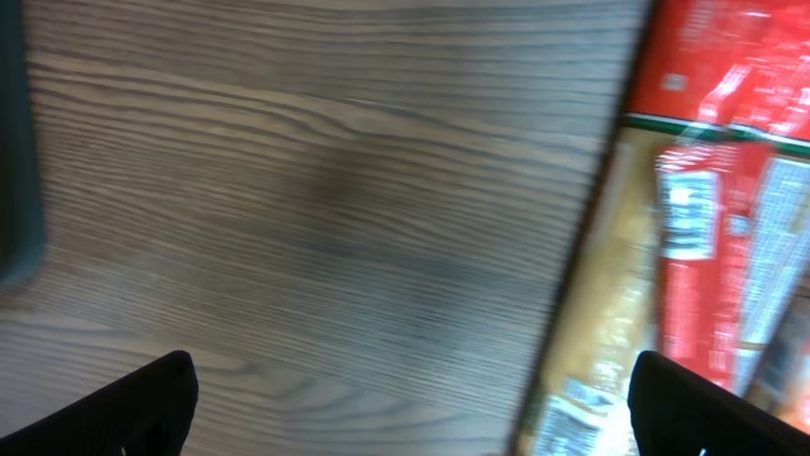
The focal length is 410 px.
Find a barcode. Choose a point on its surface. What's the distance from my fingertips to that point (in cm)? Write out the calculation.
Where the fingertips would meet: at (402, 375), depth ~ 9.5 cm
Barcode: at (687, 188), depth ~ 14.8 cm
Ahead = object depth - fingertip depth = 14.8 - 9.5 = 5.3 cm
Right of the fingertips ~ 10.3 cm
Down from the fingertips ~ -4.9 cm
Straight-line distance = sqrt(ahead**2 + right**2 + down**2) = sqrt(5.3**2 + 10.3**2 + (-4.9)**2) = 12.6 cm
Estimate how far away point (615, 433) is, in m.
0.191
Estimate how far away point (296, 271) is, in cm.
23.2
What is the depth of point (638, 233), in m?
0.170
